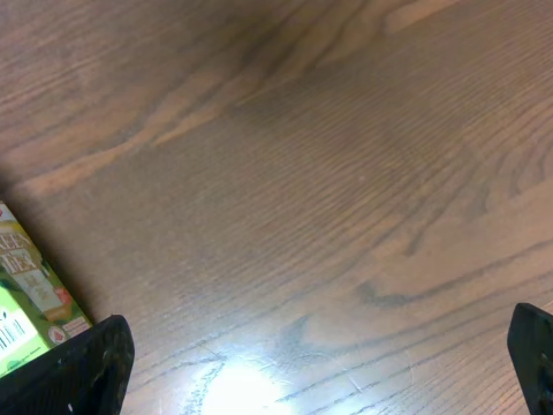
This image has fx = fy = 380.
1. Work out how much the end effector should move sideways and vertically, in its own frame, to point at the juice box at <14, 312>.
7.5 inches left and 3.5 inches down
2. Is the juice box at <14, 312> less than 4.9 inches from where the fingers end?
no
